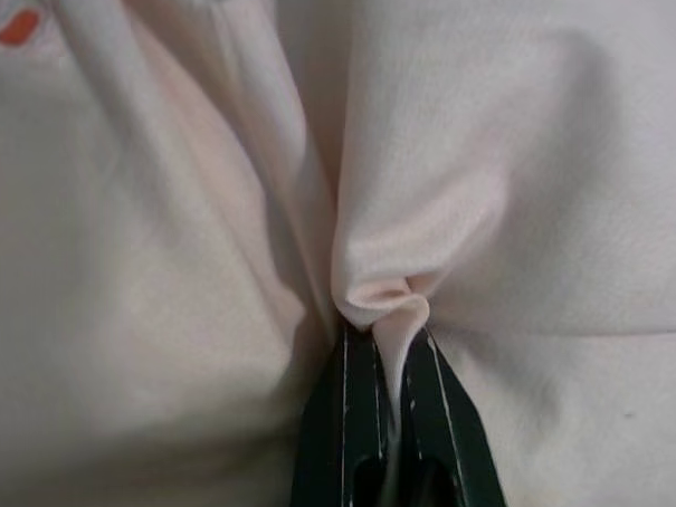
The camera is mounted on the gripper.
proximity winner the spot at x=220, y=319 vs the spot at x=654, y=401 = spot at x=220, y=319
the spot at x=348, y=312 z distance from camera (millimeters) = 77
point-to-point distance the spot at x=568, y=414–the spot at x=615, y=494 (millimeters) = 21
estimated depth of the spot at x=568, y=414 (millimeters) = 92
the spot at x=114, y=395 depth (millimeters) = 73
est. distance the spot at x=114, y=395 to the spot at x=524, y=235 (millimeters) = 74
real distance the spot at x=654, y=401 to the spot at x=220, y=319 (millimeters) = 97
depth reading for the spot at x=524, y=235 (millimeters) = 78
